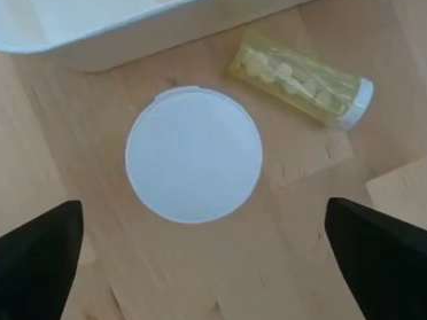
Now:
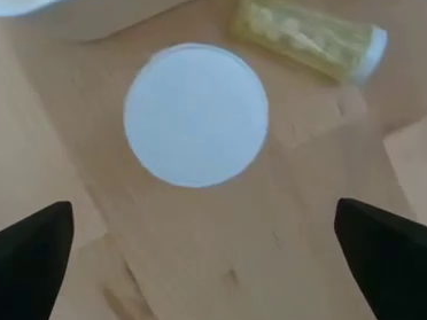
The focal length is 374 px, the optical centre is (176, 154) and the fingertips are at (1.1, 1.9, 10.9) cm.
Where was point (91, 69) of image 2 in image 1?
[92, 98]
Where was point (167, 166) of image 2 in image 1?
[164, 202]
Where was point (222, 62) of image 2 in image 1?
[220, 106]
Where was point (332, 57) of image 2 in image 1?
[321, 103]
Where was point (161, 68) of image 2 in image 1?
[163, 109]
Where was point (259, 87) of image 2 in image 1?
[254, 130]
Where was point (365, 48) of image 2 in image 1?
[353, 97]
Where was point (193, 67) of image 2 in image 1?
[194, 109]
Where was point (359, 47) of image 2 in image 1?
[348, 95]
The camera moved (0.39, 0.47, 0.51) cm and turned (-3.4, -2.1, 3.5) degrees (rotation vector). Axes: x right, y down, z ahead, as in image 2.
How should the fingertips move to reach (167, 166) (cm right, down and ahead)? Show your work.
Match in image 1: (164, 202)
Lens distortion: small
With the camera's turn undone = (164, 202) rotated by (3.4, 2.1, -3.5) degrees = (180, 180)
Parallax in y = 180 - 166 = 14 px
Pixels from centre = 180 - 154 = 26 px
Depth = (focal length · move down - pixels from centre · move ahead) / parallax = (374 · 0.47 - 26 · 0.51) / 14 = (175.78 - 13.26) / 14 = 162.52 / 14 = 11.6 cm
Right of the camera = (x - centre x) · depth / focal length = (167 - 176) · 11.6 / 374 = -0.3 cm
Down from the camera = (y - centre y) · depth / focal length = (166 - 154) · 11.6 / 374 = 0.4 cm
From the fingertips = (right, down, depth) - fingertips = (-0.3, 0.4, 11.6) - (1.1, 1.9, 10.9) = (-1.4, -1.5, 0.7) cm
Would the fingertips close on that exact spot? maybe
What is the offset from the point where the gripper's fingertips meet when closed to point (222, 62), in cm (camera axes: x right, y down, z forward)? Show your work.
Match in image 1: (220, 106)
Lens distortion: small
With the camera's turn undone = (220, 106) rotated by (3.4, 2.1, -3.5) degrees = (231, 80)
Parallax in y = 80 - 62 = 18 px
Pixels from centre = 80 - 154 = -74 px
Depth = (focal length · move down - pixels from centre · move ahead) / parallax = (374 · 0.47 - (-74) · 0.51) / 18 = (175.78 - (-37.74)) / 18 = 213.52 / 18 = 11.9 cm
Right of the camera = (x - centre x) · depth / focal length = (222 - 176) · 11.9 / 374 = 1.5 cm
Down from the camera = (y - centre y) · depth / focal length = (62 - 154) · 11.9 / 374 = -2.9 cm
From the fingertips = (right, down, depth) - fingertips = (1.5, -2.9, 11.9) - (1.1, 1.9, 10.9) = (0.4, -4.8, 1.0) cm
Would the fingertips close on that exact spot? no
